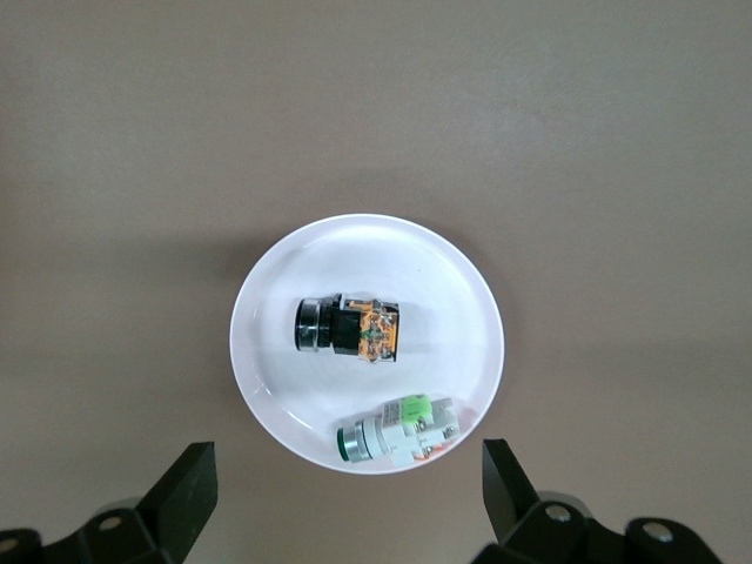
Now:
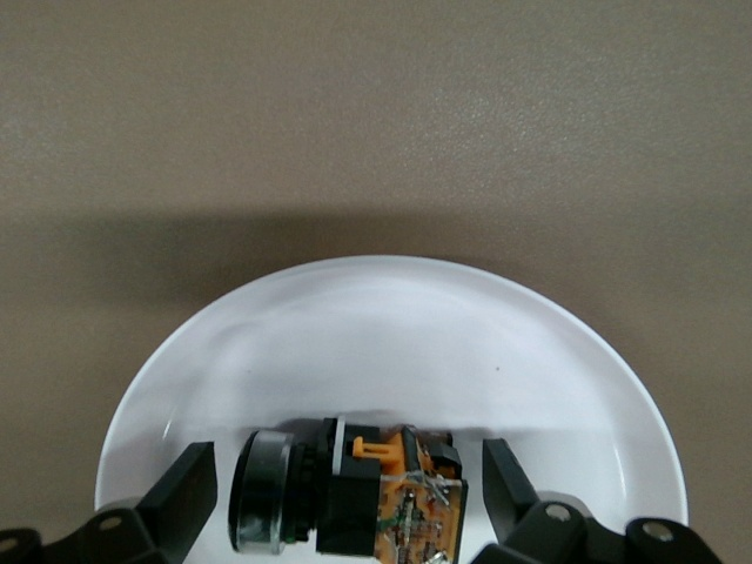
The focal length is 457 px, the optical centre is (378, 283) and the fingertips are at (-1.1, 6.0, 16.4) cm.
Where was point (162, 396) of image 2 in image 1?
[259, 286]
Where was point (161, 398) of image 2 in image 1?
[258, 287]
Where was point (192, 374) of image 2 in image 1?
[272, 275]
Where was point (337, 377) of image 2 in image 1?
[342, 275]
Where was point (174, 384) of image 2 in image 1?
[264, 280]
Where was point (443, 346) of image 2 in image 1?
[393, 259]
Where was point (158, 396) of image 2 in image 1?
[257, 286]
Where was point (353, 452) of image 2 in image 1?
[349, 305]
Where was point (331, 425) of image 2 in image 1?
[339, 296]
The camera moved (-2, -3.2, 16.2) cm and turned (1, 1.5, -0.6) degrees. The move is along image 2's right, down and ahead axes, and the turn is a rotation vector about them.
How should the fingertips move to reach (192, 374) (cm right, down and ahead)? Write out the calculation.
Match in image 1: (272, 275)
Lens distortion: small
With the camera's turn undone = (272, 275) rotated by (-1, -1.5, 0.6) degrees = (259, 282)
Disparity in y = 282 - 374 = -92 px
Pixels from centre = 282 - 283 = -1 px
Depth = (focal length * move down - pixels from centre * move ahead) / disparity = (457 * (-3.2) - (-1) * 16.2) / (-92) = (-1462.4 - (-16.2)) / (-92) = -1446.2 / (-92) = 15.7 cm
Right of the camera = (x - centre x) * depth / focal length = (192 - 378) * 15.7 / 457 = -6.4 cm
Down from the camera = (y - centre y) * depth / focal length = (374 - 283) * 15.7 / 457 = 3.1 cm
From the fingertips = (right, down, depth) - fingertips = (-6.4, 3.1, 15.7) - (-1.1, 6.0, 16.4) = (-5.3, -2.9, -0.7) cm
Between the fingers? no
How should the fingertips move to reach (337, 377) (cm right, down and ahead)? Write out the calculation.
Match in image 1: (342, 275)
Lens distortion: small
With the camera's turn undone = (342, 275) rotated by (-1, -1.5, 0.6) degrees = (330, 283)
Disparity in y = 283 - 377 = -94 px
Pixels from centre = 283 - 283 = 0 px
Depth = (focal length * move down - pixels from centre * move ahead) / disparity = (457 * (-3.2) - 0 * 16.2) / (-94) = (-1462.4 - 0) / (-94) = -1462.4 / (-94) = 15.6 cm
Right of the camera = (x - centre x) * depth / focal length = (337 - 378) * 15.6 / 457 = -1.4 cm
Down from the camera = (y - centre y) * depth / focal length = (377 - 283) * 15.6 / 457 = 3.2 cm
From the fingertips = (right, down, depth) - fingertips = (-1.4, 3.2, 15.6) - (-1.1, 6.0, 16.4) = (-0.3, -2.8, -0.8) cm
Between the fingers? no
